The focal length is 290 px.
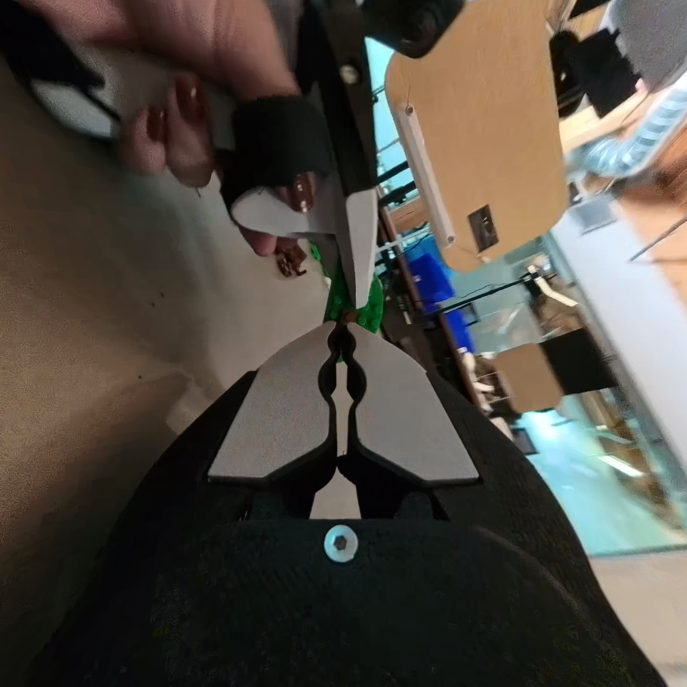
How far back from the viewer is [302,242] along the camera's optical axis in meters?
0.316

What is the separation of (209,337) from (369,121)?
115 mm

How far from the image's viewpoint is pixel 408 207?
2822mm

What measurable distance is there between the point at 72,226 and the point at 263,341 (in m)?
0.100

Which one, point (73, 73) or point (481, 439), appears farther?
point (73, 73)

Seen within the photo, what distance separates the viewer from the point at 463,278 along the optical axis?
3889mm

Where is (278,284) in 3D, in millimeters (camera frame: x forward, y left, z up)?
(229, 52, 47)

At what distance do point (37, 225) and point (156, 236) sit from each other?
0.045m

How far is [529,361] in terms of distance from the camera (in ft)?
4.958

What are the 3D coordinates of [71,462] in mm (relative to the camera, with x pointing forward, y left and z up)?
(79, 75, -33)

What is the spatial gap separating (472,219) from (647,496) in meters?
4.333

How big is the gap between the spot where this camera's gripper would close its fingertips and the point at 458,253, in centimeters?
43.7

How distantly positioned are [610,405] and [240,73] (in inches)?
178.71

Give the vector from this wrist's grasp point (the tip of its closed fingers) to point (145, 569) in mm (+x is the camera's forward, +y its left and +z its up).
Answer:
(-95, 34, -47)

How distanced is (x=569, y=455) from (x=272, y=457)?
4345mm

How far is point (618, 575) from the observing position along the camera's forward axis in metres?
2.932

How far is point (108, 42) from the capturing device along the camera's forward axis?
3.81 inches

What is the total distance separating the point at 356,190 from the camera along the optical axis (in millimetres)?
116

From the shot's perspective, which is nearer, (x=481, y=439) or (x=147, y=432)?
(x=481, y=439)

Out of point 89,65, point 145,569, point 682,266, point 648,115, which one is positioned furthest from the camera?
point 682,266

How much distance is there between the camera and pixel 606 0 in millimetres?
564

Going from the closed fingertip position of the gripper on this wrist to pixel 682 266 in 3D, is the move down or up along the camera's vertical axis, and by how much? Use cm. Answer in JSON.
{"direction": "up", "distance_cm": 78.2}

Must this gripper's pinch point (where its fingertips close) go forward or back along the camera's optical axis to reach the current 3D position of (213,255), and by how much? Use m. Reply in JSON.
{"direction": "forward", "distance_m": 0.022}

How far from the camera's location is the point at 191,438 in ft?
0.240

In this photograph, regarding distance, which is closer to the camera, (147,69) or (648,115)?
(147,69)

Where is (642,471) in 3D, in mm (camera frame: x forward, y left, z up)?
(3101, -3216, -1372)

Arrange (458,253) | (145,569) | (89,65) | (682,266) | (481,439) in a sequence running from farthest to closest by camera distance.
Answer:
(682,266) > (458,253) > (89,65) > (481,439) > (145,569)
